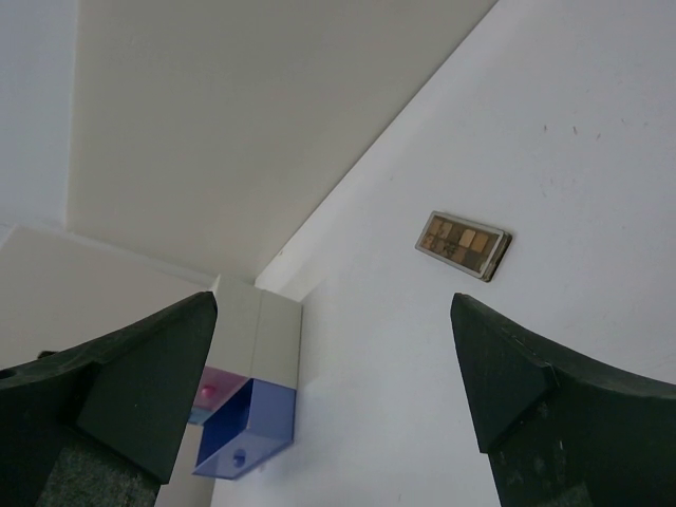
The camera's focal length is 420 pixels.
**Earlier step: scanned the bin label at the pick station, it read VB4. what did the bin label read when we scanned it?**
The bin label read VB4.

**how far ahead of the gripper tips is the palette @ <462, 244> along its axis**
0.209 m

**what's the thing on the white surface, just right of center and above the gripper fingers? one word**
Palette

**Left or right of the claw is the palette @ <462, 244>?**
Right

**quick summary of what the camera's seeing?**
A small makeup palette in brown and orange tones on a white surface, with two dark gripper fingers in front and white, blue and pink drawer-like boxes at lower left.

